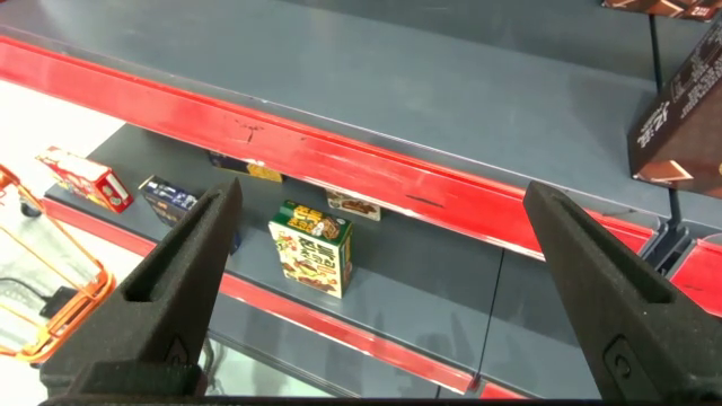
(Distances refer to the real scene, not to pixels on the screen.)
**How long would a straight line from the spot at (x=244, y=132) to the spot at (x=584, y=32) be?**
Around 12.7 in, point to point.

**If you measured from the camera, would the spot at (x=571, y=98) or the spot at (x=584, y=32) be closer?**
The nearer one is the spot at (x=571, y=98).

**Check which of the spot at (x=244, y=132) and the spot at (x=341, y=376) is farther from the camera.**
It would be the spot at (x=341, y=376).

